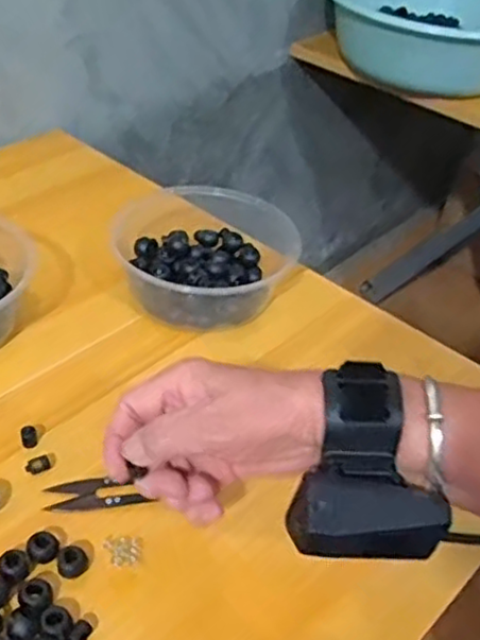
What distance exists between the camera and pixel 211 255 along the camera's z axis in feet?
1.894

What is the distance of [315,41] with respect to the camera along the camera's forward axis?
0.937 m

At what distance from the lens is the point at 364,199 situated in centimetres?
131.0

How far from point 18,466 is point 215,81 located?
62.1cm

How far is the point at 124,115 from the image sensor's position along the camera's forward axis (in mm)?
826

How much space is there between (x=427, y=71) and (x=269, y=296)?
0.460m

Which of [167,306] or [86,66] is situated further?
[86,66]

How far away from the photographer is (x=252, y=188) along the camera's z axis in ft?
3.585

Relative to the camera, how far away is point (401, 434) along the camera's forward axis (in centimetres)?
33.4

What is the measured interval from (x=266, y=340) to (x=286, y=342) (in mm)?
16

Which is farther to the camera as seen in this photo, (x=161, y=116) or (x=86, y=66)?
(x=161, y=116)

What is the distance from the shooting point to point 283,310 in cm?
59.3

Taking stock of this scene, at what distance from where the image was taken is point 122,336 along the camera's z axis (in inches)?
20.47

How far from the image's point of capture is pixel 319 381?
1.109 ft

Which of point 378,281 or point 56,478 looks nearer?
point 56,478

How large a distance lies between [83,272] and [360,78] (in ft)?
1.671

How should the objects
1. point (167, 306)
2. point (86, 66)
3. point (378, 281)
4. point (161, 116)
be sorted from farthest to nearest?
point (378, 281)
point (161, 116)
point (86, 66)
point (167, 306)

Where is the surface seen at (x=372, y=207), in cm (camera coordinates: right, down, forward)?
(23.0, -19.4, 132.7)

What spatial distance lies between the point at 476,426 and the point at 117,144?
61.2 centimetres

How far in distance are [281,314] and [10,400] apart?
0.759 feet

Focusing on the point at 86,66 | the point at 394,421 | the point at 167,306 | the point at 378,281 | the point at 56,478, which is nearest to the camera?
the point at 394,421

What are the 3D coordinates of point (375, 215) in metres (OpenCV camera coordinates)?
(0.238, -0.181, 1.339)

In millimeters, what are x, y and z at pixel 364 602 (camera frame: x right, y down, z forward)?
(66, 151, 382)
